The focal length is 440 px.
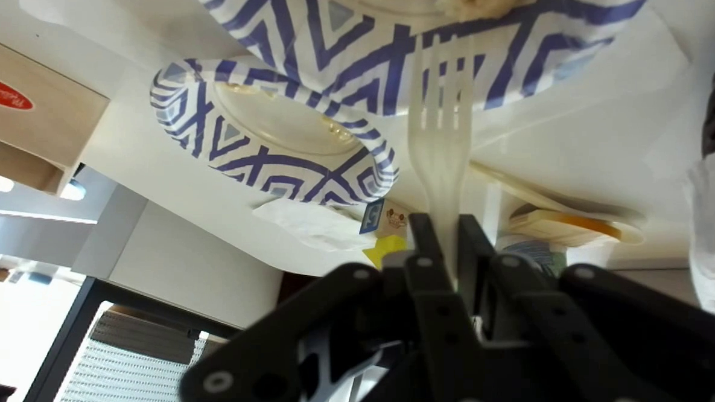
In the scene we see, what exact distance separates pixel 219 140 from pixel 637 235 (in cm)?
29.2

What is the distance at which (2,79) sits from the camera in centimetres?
30.3

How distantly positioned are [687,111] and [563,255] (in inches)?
7.49

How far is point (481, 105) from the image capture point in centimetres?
17.7

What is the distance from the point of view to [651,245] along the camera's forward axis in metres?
0.334

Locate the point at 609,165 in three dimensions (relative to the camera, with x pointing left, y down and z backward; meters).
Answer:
(-0.146, -0.021, -0.255)

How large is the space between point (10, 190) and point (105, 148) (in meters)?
1.405

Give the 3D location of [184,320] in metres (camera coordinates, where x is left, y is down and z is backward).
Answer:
(0.459, 0.317, -1.180)

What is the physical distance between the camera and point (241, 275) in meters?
1.270

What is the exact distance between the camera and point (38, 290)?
1.509 metres

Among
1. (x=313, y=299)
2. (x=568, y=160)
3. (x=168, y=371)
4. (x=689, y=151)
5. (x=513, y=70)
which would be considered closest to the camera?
(x=313, y=299)

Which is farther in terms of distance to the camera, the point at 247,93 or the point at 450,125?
the point at 247,93

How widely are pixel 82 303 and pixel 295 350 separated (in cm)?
106.6

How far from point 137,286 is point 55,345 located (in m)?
0.191

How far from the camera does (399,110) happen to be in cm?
19.3

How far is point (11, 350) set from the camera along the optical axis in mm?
1456

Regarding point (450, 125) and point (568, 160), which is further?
point (568, 160)

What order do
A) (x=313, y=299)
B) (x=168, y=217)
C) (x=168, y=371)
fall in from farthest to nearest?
(x=168, y=371) → (x=168, y=217) → (x=313, y=299)

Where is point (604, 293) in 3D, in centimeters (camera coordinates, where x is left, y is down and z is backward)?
(-6.2, 2.3, -11.1)

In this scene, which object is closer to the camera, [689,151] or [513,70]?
[513,70]

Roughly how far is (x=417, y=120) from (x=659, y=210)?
204mm

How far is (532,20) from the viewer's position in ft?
0.515

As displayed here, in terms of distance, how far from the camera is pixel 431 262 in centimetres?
12.7
